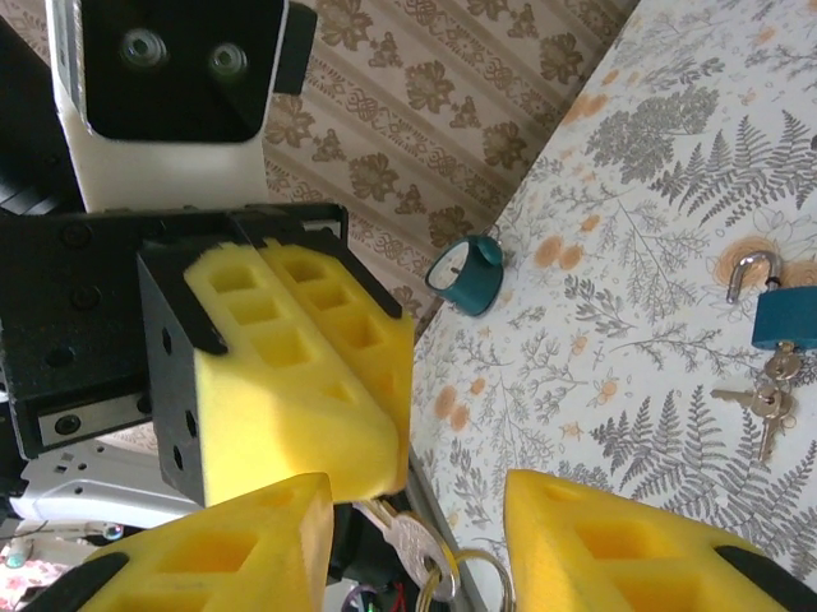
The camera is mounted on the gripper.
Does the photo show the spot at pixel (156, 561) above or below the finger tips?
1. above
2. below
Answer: 2. below
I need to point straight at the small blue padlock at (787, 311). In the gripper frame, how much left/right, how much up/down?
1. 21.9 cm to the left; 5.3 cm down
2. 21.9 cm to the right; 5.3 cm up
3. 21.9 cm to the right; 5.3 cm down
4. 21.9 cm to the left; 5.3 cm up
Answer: 3. 21.9 cm to the right; 5.3 cm down
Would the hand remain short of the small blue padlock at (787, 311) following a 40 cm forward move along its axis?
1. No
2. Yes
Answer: 1. No
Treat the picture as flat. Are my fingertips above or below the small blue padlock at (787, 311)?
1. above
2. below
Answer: 2. below
